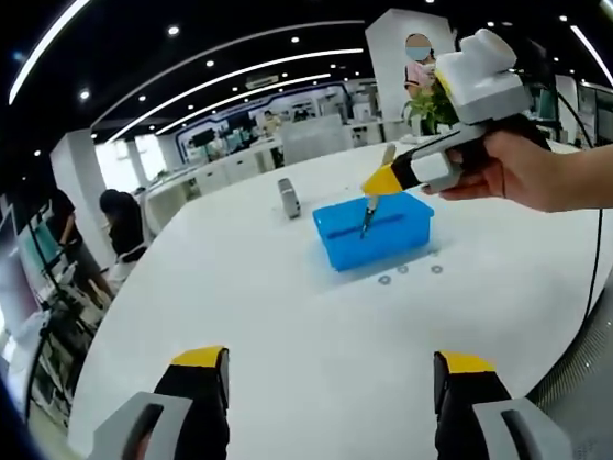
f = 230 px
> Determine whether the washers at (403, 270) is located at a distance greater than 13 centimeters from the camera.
yes
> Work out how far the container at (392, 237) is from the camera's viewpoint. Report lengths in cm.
31
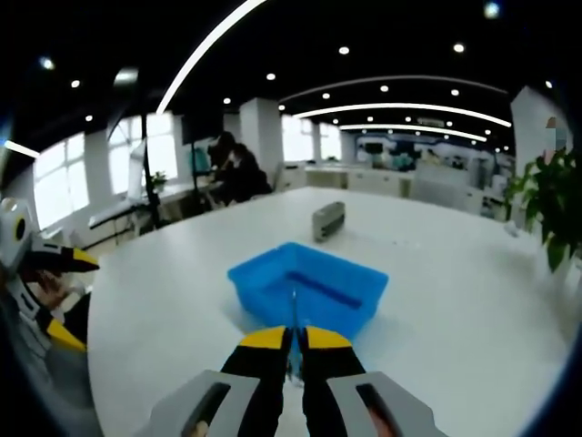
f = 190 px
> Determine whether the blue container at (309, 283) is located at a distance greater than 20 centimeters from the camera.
yes
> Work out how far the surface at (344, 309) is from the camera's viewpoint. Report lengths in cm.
23
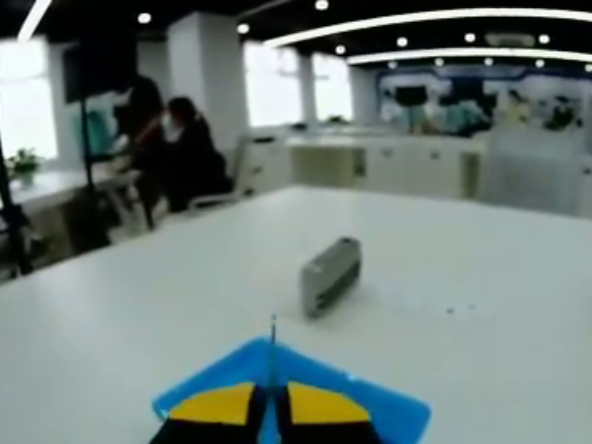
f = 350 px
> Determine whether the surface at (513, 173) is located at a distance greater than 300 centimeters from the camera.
no
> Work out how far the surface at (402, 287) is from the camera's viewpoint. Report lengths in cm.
50
